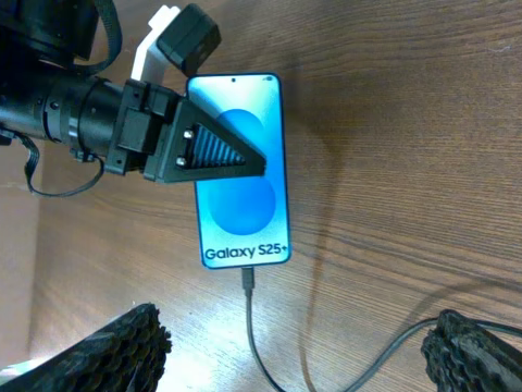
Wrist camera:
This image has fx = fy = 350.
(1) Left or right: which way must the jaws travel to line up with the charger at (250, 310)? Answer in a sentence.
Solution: The side of the gripper that the charger at (250, 310) is on is the left.
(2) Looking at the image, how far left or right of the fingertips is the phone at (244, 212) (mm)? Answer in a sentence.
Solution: Seen from the wrist camera, the phone at (244, 212) is offset from the fingertips by 47 mm left.
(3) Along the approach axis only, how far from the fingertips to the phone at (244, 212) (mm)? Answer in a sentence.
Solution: Counting only the direction the gripper points, the phone at (244, 212) is ahead of the jaw tips by 182 mm.
